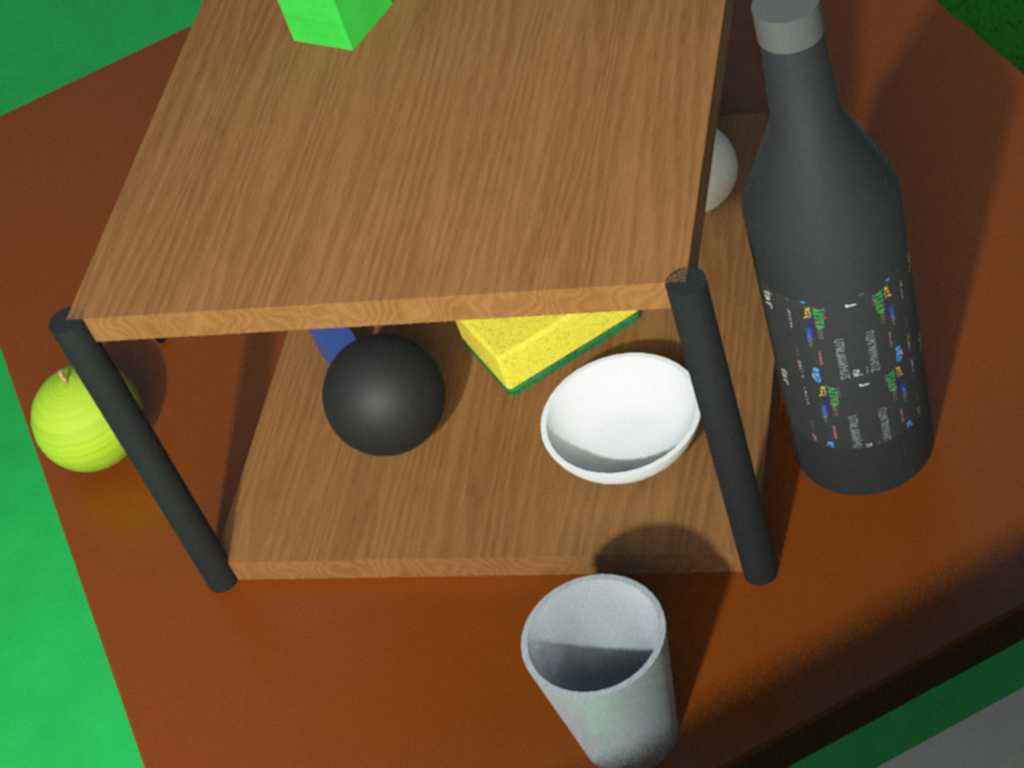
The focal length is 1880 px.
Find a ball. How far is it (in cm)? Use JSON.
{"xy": [383, 394], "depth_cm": 104.5}
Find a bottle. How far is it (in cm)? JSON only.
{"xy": [833, 271], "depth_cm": 89.1}
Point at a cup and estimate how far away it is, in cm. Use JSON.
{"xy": [601, 654], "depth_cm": 94.3}
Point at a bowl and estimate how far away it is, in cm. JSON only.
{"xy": [621, 418], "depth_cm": 106.5}
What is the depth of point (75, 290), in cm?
129.9
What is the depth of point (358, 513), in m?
1.073
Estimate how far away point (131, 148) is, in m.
1.395
